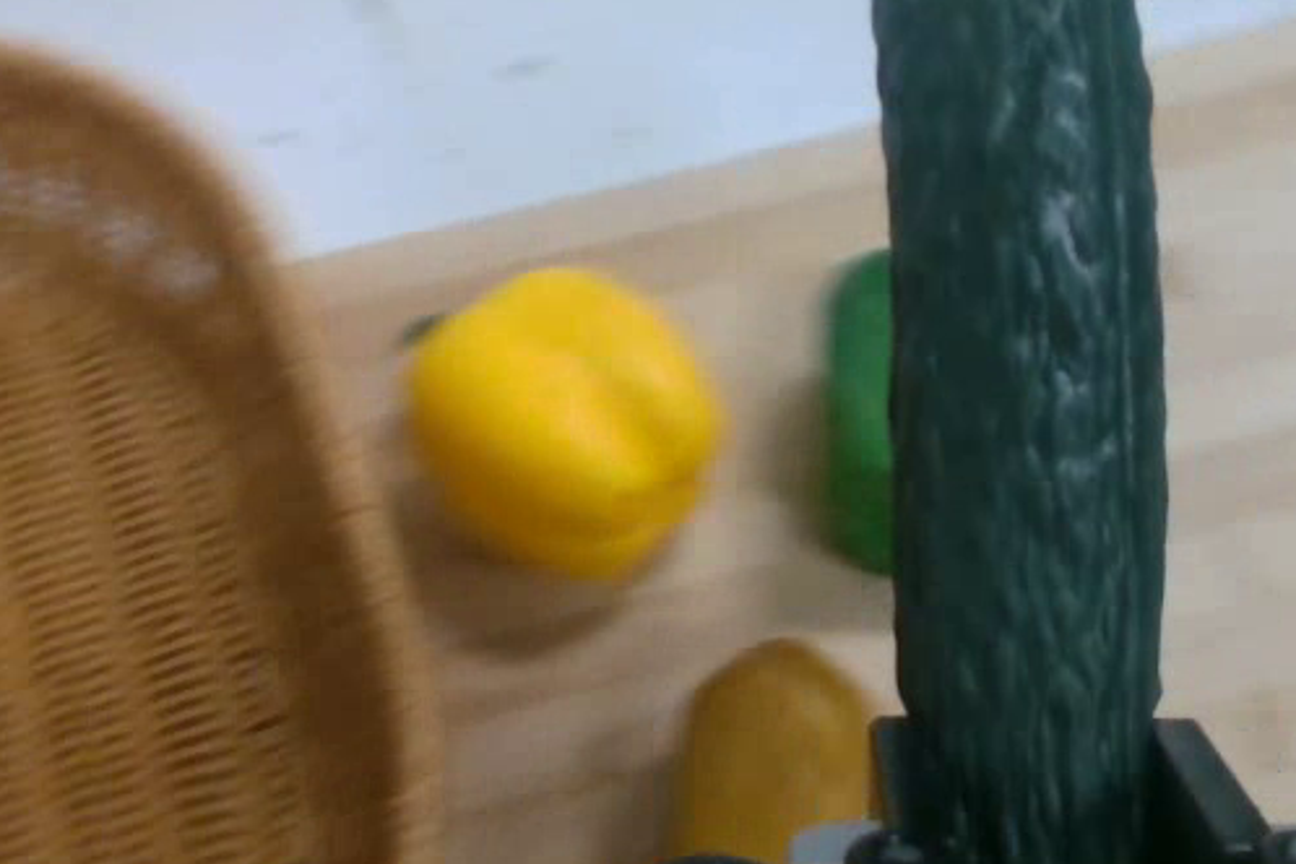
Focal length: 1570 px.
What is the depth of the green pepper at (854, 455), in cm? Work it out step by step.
Real size ≈ 8.7 cm
Opposite edges: (854, 258), (854, 566)
Size in the image = 566 - 258 = 308 px
Depth = focal length × real size / size in the image = 1570 × 8.7 / 308 = 44.3 cm
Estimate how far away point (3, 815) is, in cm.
41.8
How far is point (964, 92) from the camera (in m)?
0.153
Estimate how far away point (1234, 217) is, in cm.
49.2
